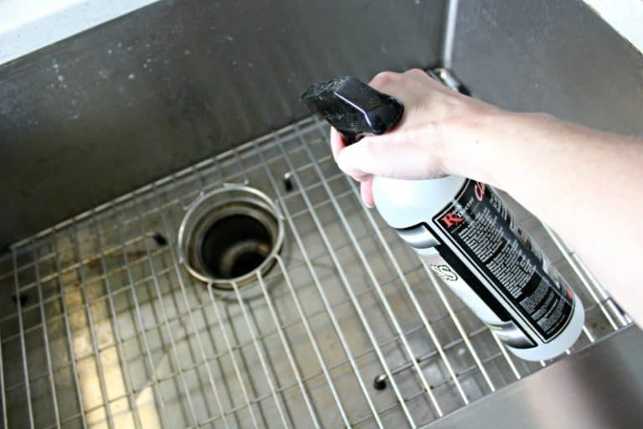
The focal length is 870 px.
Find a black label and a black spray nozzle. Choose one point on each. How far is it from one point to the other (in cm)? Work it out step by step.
Black label: at (506, 259), depth: about 66.7 cm
Black spray nozzle: at (353, 107), depth: about 58.6 cm
Difference in the image plane: about 16.0 cm
Depth difference = 66.7 - 58.6 = 8.1 cm
Total distance = sqrt(difference in the image plane^2 + depth difference^2) = sqrt(16.0^2 + 8.1^2) = 17.9 cm
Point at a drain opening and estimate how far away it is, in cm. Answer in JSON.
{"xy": [230, 237], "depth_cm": 95.8}
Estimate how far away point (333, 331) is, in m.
0.83
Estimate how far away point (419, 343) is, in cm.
81.3
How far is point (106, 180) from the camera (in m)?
0.93
